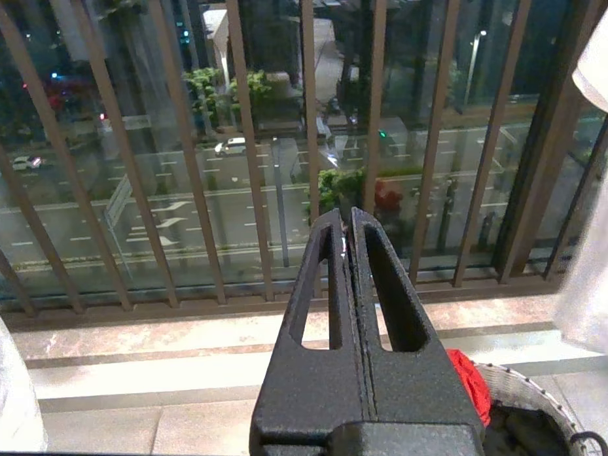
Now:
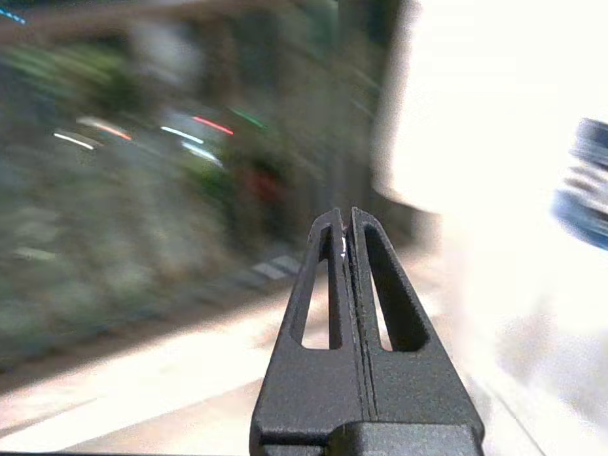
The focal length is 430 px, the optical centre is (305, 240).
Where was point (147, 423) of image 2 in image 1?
[221, 393]
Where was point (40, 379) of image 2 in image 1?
[139, 320]
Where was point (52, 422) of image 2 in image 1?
[139, 364]
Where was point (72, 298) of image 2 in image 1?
[185, 249]
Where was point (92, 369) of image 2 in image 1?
[185, 324]
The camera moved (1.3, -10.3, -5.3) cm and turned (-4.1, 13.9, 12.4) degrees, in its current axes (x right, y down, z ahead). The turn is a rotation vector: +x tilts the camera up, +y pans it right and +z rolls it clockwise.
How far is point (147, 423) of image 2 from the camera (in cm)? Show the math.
Match in image 1: (221, 393)
Lens distortion: small
With the camera's turn undone = (221, 393) rotated by (4.1, -13.9, -12.4) degrees = (144, 395)
Shift in y = 395 − 423 = -28 px
Pixels from centre = 395 − 240 = 155 px
Depth = (focal length × move down − pixels from centre × move ahead) ÷ shift = (430 × (-10.3) − 155 × (-5.3)) ÷ (-28) = (-4429 − (-821.5)) ÷ (-28) = -3607.5 ÷ (-28) = 128.8 cm
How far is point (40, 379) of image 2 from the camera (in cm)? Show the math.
Match in image 1: (139, 320)
Lens distortion: small
With the camera's turn undone = (139, 320) rotated by (4.1, -13.9, -12.4) degrees = (30, 347)
Shift in y = 347 − 379 = -32 px
Pixels from centre = 347 − 240 = 107 px
Depth = (focal length × move down − pixels from centre × move ahead) ÷ shift = (430 × (-10.3) − 107 × (-5.3)) ÷ (-32) = (-4429 − (-567.1)) ÷ (-32) = -3861.9 ÷ (-32) = 120.7 cm
